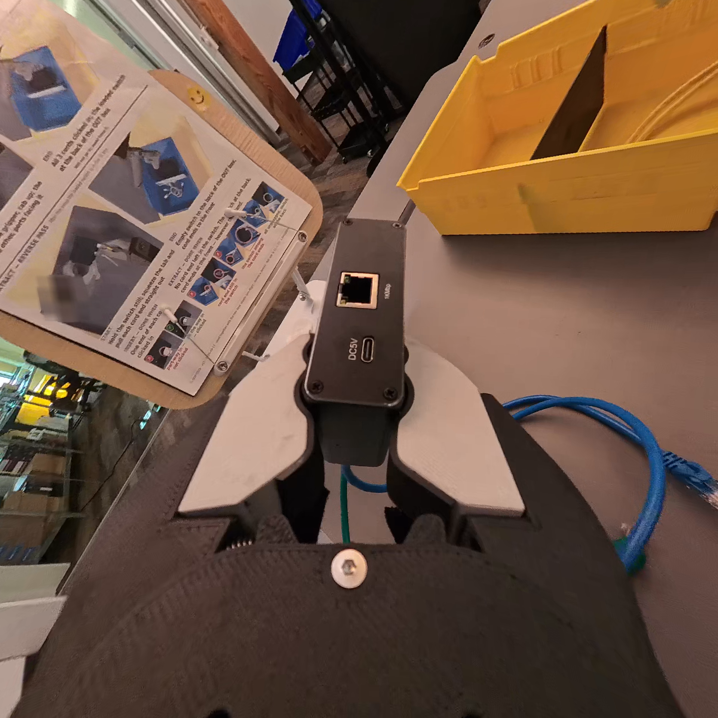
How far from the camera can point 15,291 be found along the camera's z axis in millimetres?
293

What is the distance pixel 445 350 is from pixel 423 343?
34mm

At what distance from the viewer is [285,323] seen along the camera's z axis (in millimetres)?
586

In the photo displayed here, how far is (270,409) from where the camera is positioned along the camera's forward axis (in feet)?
0.287

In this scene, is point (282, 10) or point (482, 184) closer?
point (482, 184)

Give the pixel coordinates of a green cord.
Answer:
[345,516]

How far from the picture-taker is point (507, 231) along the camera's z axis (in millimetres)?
363

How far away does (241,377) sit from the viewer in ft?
6.949

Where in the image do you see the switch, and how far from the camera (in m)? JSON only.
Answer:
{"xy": [359, 310], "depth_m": 0.096}

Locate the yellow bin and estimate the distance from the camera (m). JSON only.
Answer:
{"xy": [563, 186], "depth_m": 0.269}

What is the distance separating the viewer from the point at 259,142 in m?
0.373

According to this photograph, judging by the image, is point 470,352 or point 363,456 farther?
point 470,352

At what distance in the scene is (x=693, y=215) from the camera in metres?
0.242

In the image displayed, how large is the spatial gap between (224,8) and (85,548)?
418.9 cm

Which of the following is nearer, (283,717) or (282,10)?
(283,717)

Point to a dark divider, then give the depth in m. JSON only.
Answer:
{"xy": [571, 105], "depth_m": 0.309}

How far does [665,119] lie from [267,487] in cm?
49.6

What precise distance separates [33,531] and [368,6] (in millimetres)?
3963

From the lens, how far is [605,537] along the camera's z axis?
0.189ft

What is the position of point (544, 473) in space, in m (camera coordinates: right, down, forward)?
(0.043, 0.026, 0.069)

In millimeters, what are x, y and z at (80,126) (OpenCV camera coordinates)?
(-280, -233, 303)

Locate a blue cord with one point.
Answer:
[656,469]
